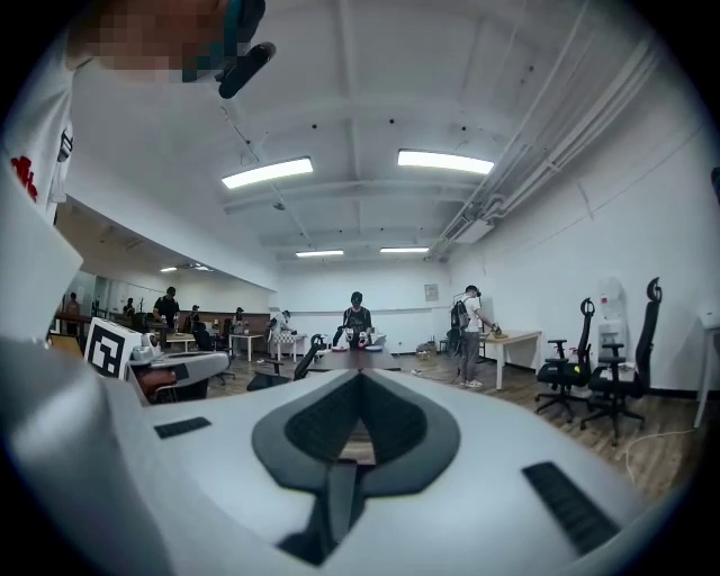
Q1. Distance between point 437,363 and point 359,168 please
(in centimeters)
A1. Straight line: 442.4 cm.

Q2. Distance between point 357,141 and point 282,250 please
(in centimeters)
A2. Straight line: 353.8 cm.

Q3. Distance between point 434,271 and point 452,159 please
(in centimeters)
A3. Straight line: 406.7 cm.

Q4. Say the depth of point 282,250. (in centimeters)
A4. The depth is 458.4 cm.

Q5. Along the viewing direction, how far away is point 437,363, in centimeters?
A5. Around 366.8 cm.

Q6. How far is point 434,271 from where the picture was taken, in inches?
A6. Its depth is about 204.3 in.

